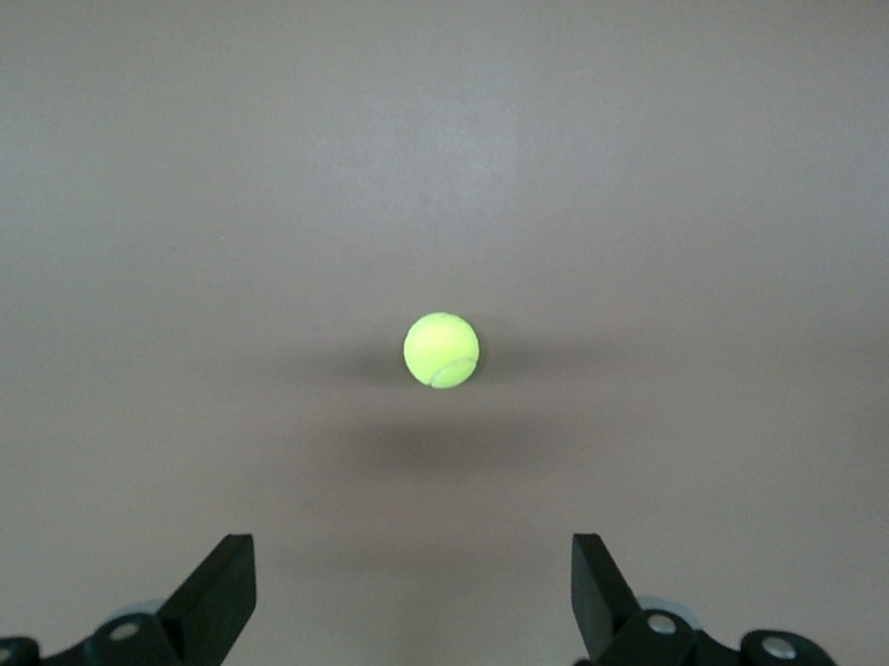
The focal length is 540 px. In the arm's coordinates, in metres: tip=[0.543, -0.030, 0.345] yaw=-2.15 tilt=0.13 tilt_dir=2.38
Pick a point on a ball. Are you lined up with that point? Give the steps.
Ball: at (442, 348)
Spot straight below the gripper: (444, 337)
Offset right in the image ≈ -0.002 m
Offset up in the image ≈ -0.010 m
Image right, in the arm's axes = (cos(yaw), sin(yaw)) = (cos(-2.15), sin(-2.15)) = (-0.547, -0.837)
Image up, in the arm's axes = (-sin(yaw), cos(yaw)) = (0.837, -0.547)
Move = offset right · image right + offset up · image up = -0.002 · (-0.547, -0.837) + (-0.010) · (0.837, -0.547) = (-0.007, 0.007) m
Goal = tip + move = (0.543, -0.030) + (-0.007, 0.007) = (0.536, -0.023) m
Length of the move = √((-0.007)² + 0.007²) = 0.010 m
Lined up (within 0.02 m)? 0.010 < 0.02, so yes
